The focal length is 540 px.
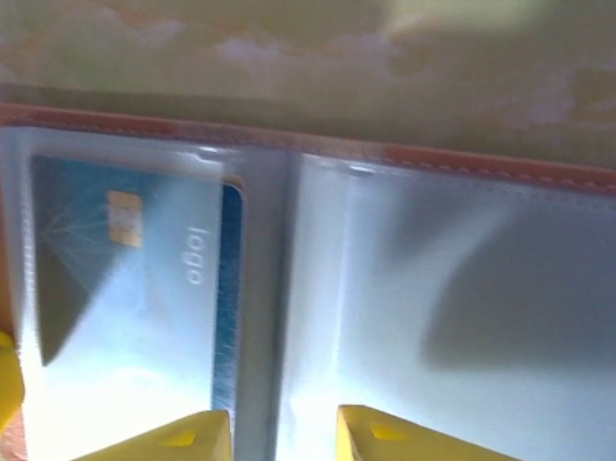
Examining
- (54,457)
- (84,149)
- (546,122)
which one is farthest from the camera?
(54,457)

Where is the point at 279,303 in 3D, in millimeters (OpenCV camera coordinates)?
(-6, 14, 104)

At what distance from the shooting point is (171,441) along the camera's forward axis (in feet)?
0.253

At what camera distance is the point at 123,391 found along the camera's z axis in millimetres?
119

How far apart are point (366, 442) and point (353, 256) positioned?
0.109 ft

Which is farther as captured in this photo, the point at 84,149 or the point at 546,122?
the point at 84,149

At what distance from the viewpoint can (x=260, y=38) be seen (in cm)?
10.0

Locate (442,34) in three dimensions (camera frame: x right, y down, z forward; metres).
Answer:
(0.022, -0.033, 0.090)

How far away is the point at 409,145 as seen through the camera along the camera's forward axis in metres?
0.096

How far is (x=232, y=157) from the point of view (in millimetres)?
98

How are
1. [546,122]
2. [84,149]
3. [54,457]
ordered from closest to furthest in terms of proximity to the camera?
[546,122] → [84,149] → [54,457]

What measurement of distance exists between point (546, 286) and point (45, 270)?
0.105 metres

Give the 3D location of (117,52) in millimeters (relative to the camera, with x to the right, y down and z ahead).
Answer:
(-41, -38, 112)

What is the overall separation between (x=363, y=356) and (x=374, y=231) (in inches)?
0.96

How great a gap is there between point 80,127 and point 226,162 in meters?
0.045

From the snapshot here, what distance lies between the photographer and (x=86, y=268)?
0.375 ft

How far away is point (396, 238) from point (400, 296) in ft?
0.035

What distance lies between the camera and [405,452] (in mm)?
74

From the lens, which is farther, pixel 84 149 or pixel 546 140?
pixel 84 149

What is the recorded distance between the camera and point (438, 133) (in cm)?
9.4

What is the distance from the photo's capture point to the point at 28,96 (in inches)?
4.85

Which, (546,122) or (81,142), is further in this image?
(81,142)

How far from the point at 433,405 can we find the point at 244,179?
0.054 metres
